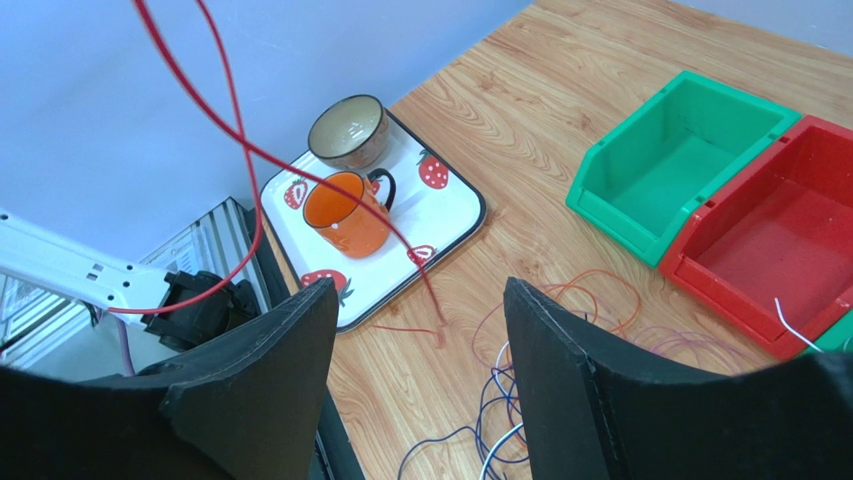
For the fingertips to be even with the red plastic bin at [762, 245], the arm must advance 17.3cm.
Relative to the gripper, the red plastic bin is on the right.
